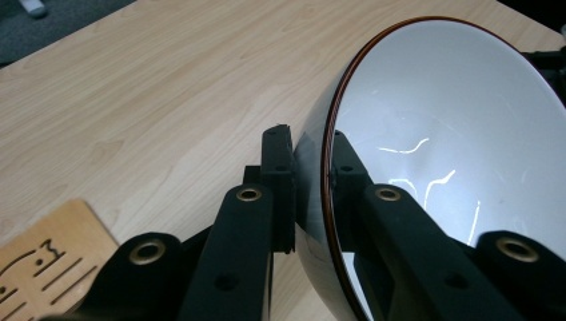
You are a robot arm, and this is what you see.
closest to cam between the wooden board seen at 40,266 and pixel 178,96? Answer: The wooden board seen at 40,266
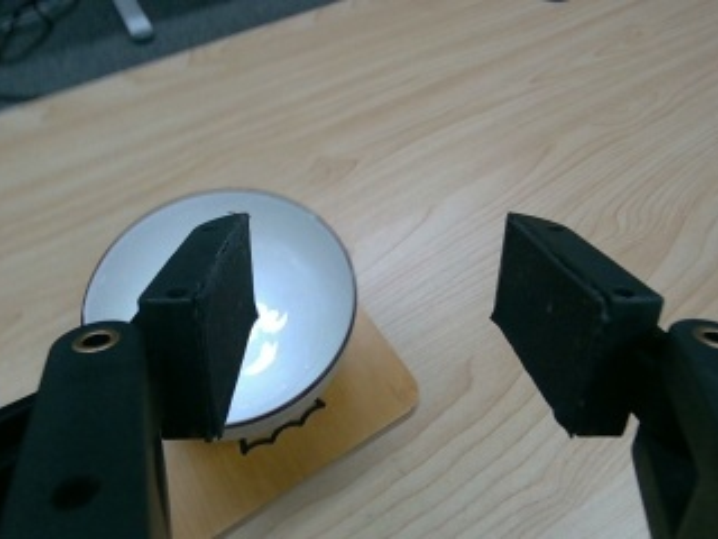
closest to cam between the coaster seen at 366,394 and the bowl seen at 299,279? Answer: The bowl
